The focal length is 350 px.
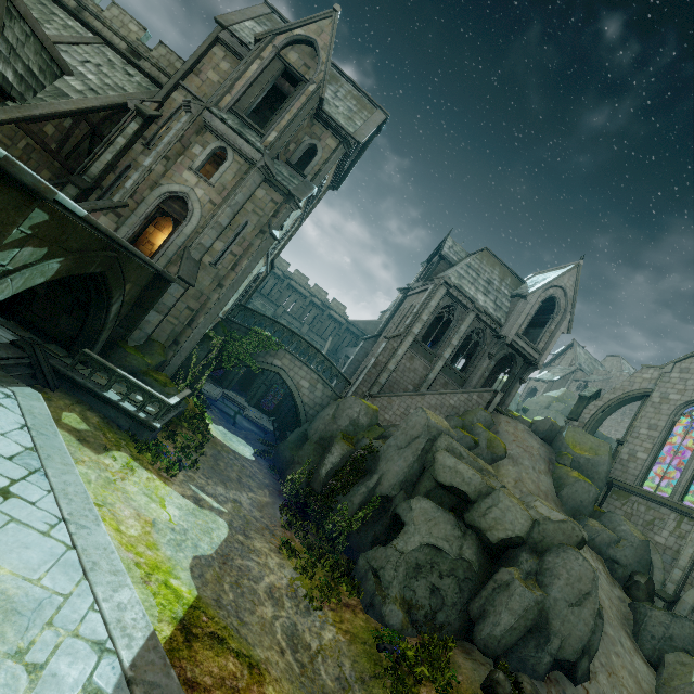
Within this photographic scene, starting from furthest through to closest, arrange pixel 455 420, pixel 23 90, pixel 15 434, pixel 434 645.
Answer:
pixel 455 420, pixel 23 90, pixel 434 645, pixel 15 434

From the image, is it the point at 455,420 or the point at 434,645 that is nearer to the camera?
the point at 434,645

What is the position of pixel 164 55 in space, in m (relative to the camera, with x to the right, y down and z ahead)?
(-10.76, -17.15, 20.44)

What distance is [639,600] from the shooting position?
17438mm

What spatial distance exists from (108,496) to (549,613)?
48.5ft

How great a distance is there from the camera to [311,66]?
19312mm

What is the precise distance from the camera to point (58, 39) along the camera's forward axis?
58.0 ft

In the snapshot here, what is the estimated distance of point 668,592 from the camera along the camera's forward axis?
17.6m

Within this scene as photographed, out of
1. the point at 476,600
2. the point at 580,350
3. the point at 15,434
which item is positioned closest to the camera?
the point at 15,434

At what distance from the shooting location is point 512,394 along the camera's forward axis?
2952 centimetres

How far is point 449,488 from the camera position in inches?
595

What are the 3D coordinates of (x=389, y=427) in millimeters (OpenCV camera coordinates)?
(2592, 4889, 21000)

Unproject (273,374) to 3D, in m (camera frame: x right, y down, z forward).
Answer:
(-8.15, 3.08, 38.62)

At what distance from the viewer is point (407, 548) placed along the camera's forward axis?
13.6 m

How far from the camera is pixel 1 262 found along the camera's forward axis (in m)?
7.39

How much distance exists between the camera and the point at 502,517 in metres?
13.9

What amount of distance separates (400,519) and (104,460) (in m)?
11.5

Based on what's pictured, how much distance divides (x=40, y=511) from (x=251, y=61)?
21.2m

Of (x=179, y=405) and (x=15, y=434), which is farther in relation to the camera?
(x=179, y=405)

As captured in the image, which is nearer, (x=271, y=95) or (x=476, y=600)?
(x=476, y=600)

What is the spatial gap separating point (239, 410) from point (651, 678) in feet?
101

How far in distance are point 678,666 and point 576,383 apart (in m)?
52.2

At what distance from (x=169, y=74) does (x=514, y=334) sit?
29.6 metres
